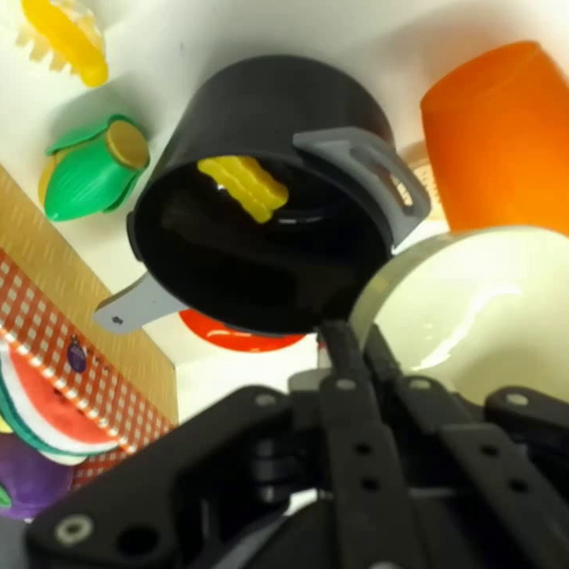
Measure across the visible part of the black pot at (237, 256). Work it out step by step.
Actual size ≈ 13.1 cm
Edges: (221, 321), (351, 78)
Size in pixels = sqrt((351 - 221)^2 + (321 - 78)^2) = 276 px
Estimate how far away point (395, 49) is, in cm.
26.7
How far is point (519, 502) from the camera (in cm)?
8.5
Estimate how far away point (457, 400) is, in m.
0.123
